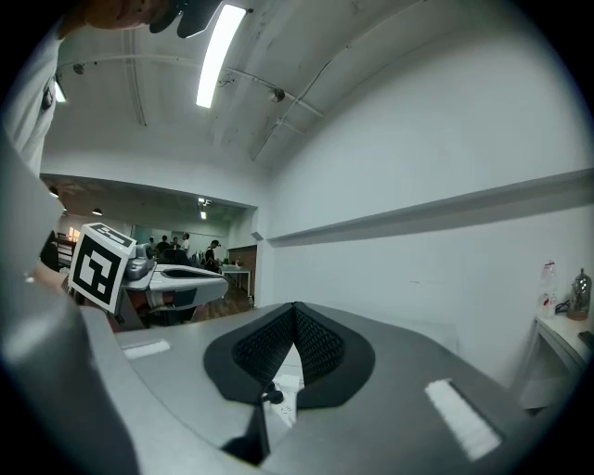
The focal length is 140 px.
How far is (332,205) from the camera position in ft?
4.517

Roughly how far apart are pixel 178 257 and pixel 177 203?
179.31 inches

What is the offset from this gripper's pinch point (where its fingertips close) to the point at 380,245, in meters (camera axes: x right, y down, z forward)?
(0.703, 0.039, 0.965)

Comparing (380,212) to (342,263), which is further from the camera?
(342,263)

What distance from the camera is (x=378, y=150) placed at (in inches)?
38.41

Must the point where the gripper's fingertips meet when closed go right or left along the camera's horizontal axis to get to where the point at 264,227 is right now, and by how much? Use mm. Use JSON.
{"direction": "left", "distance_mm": 671}

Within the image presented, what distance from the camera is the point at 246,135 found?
2.365 m

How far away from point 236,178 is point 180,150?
1.308m

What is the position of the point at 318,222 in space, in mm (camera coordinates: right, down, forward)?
(239, -137, 1529)

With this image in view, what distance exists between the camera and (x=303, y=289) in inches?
72.74

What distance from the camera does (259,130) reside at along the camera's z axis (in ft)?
7.291

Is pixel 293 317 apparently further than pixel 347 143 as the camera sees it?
No

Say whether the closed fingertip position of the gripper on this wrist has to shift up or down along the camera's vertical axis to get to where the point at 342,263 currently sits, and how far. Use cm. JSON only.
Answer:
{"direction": "down", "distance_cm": 24.0}

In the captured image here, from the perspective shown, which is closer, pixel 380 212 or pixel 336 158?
pixel 380 212

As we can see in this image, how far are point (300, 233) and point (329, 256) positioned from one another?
0.574m

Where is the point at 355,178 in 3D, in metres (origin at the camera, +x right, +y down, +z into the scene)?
(0.532, -0.509, 1.162)

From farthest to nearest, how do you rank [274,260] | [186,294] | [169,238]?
[169,238] > [274,260] > [186,294]

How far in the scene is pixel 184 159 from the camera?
81.50 inches

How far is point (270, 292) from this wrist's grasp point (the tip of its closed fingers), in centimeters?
285.4

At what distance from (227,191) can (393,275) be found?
2923 mm

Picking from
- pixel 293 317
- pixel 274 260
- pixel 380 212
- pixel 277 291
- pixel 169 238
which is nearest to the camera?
pixel 293 317

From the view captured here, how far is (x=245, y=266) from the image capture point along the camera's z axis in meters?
4.328

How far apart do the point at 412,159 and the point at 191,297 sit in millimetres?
1274

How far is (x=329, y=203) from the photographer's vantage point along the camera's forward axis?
1427mm

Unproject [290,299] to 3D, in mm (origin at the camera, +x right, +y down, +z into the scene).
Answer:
(-115, 1024, 2081)

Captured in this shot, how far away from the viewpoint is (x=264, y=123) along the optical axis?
206.9 cm

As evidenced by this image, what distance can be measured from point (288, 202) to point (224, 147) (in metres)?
2.069
